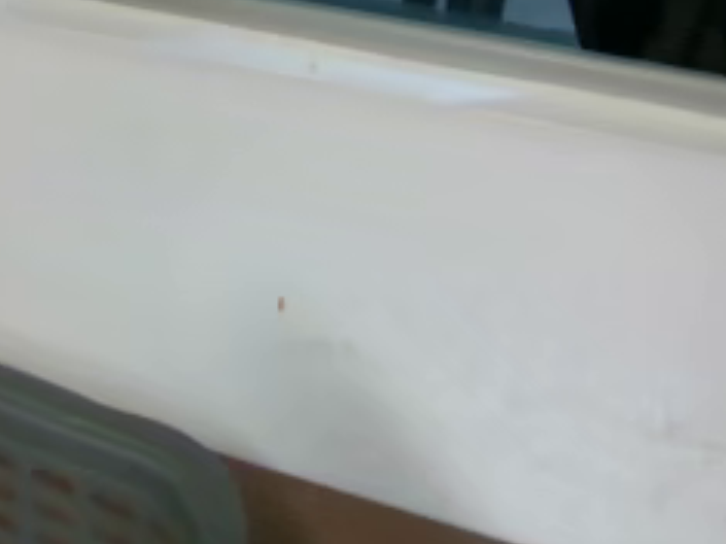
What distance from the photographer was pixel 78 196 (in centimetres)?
73.3

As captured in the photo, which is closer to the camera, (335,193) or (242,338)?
(335,193)

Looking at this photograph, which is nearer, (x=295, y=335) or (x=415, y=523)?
(x=295, y=335)

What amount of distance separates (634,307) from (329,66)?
0.803ft

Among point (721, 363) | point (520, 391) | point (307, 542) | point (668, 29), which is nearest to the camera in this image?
point (668, 29)

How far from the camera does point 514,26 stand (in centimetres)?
61.9

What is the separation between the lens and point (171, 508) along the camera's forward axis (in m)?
0.45

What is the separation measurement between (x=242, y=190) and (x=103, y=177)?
0.361 feet

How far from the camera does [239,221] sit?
70.5cm

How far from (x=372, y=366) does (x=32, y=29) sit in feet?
1.12

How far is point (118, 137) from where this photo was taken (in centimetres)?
69.2

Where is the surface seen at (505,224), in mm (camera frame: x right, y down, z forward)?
(87, -31, 649)

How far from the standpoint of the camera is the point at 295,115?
2.115ft

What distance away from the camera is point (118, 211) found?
73.1 centimetres

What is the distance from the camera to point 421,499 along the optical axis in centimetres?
81.0

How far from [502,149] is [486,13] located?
0.08 metres

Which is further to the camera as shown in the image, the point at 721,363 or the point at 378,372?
the point at 378,372

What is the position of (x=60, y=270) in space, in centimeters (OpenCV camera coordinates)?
(-24.3, -0.1, 78.2)

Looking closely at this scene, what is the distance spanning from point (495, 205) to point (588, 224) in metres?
0.06

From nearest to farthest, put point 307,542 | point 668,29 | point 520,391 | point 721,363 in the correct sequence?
point 668,29 < point 721,363 < point 520,391 < point 307,542

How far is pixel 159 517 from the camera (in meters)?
0.46

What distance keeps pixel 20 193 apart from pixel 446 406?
1.181ft

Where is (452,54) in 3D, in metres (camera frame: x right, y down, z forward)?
(0.052, -0.133, 0.618)
